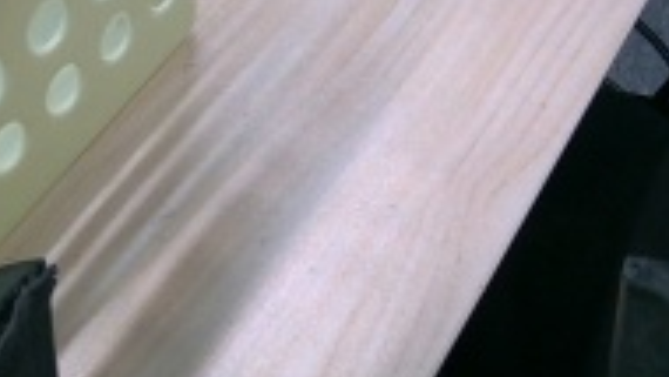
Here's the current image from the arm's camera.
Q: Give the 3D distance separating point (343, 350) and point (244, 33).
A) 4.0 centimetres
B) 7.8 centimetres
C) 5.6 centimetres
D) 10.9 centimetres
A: B
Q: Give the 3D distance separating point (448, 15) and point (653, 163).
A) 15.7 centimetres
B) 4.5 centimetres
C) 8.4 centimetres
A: A
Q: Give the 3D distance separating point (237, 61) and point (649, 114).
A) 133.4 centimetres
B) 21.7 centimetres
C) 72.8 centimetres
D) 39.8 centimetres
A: B
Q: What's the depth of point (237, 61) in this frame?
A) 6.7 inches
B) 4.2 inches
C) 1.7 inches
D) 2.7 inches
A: A
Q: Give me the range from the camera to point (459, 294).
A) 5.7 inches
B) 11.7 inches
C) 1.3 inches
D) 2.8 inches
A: A
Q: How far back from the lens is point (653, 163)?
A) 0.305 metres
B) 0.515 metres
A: A
